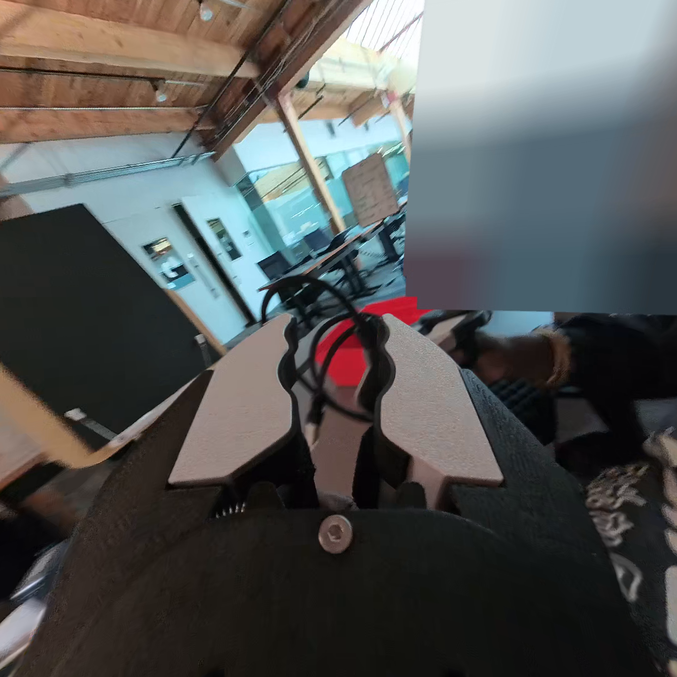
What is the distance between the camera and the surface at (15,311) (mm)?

Depth: 493 millimeters.

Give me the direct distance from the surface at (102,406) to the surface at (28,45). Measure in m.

Straight line: 3.541 meters.

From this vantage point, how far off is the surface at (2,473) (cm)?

That's 126.2 centimeters.

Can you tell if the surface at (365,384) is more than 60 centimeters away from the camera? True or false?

False.

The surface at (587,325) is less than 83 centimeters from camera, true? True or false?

True.

